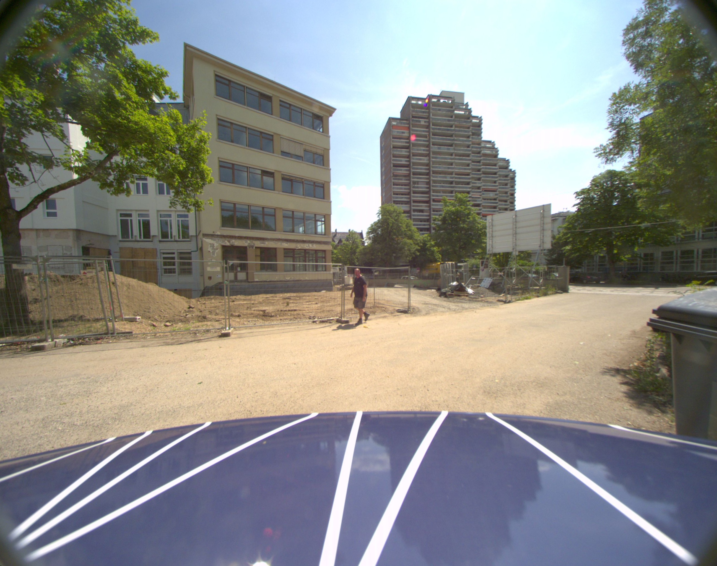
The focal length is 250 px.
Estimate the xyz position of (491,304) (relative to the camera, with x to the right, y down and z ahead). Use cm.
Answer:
(719, 102, 1374)

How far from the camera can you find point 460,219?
30080 mm

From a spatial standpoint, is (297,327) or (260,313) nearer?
(297,327)

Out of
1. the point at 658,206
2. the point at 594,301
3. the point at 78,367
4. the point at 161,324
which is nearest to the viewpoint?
the point at 78,367

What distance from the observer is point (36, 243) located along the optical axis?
22.5m

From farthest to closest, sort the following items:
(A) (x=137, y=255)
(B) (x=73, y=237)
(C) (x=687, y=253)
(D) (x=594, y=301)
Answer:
(C) (x=687, y=253) → (A) (x=137, y=255) → (B) (x=73, y=237) → (D) (x=594, y=301)

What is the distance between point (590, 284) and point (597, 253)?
10120 mm

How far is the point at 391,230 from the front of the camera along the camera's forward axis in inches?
1547

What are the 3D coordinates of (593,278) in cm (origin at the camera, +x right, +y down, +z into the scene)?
(2964, -90, 3201)

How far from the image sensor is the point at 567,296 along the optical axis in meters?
16.5

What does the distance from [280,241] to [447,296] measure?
17.9 meters

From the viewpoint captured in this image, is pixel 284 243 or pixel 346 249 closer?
pixel 284 243

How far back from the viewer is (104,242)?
2567cm

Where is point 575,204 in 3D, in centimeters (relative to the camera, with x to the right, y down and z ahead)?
(2827, -1070, 3304)

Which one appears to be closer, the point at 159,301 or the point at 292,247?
the point at 159,301

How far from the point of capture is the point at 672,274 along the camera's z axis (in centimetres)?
3246

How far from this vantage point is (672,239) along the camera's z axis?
107ft

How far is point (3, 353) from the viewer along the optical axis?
217 inches

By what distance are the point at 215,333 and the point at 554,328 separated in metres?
10.0

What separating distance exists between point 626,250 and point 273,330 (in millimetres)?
42108

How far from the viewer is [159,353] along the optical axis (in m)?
5.70

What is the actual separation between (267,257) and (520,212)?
23.9m

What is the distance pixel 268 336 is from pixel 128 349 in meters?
3.15
